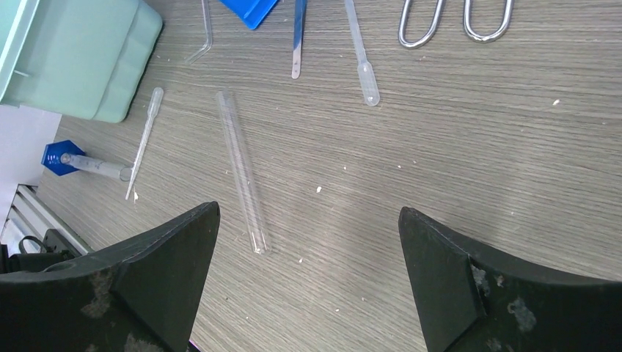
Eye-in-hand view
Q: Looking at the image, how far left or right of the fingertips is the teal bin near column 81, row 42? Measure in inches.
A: Left by 10.7 in
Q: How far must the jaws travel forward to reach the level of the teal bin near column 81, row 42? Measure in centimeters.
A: 27.6 cm
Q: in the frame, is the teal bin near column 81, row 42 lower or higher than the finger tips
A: Higher
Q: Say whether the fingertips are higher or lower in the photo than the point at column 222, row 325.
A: Higher
